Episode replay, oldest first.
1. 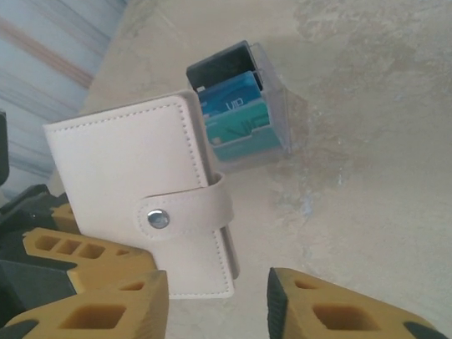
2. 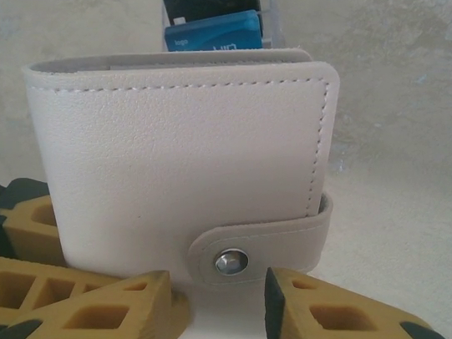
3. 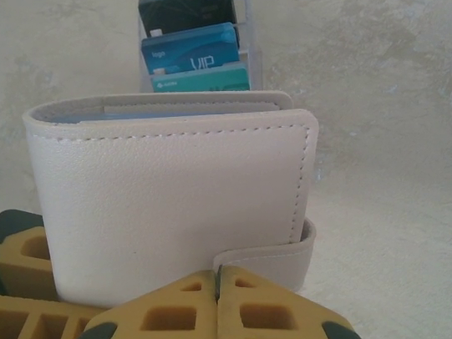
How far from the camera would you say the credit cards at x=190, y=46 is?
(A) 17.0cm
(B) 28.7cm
(B) 28.7cm
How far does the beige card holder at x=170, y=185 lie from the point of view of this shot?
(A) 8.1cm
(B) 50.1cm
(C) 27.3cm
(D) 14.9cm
(A) 8.1cm
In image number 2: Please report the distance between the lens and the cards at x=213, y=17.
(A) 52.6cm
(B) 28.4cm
(B) 28.4cm
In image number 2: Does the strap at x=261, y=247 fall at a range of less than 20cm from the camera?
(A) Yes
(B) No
(A) Yes
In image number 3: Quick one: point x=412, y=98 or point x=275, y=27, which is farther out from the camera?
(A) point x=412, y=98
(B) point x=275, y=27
(B) point x=275, y=27
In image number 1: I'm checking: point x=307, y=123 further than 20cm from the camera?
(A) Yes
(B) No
(A) Yes
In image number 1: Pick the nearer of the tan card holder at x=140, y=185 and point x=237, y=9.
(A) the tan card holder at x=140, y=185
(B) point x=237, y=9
(A) the tan card holder at x=140, y=185
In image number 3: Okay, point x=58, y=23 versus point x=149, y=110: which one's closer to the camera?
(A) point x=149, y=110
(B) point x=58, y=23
(A) point x=149, y=110
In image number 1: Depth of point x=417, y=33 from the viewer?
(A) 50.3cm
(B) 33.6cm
(B) 33.6cm
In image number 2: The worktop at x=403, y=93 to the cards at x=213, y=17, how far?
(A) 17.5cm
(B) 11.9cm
(A) 17.5cm
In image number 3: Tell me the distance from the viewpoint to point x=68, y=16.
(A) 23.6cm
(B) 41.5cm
(B) 41.5cm
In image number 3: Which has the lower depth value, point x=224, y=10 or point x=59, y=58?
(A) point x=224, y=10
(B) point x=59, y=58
(A) point x=224, y=10
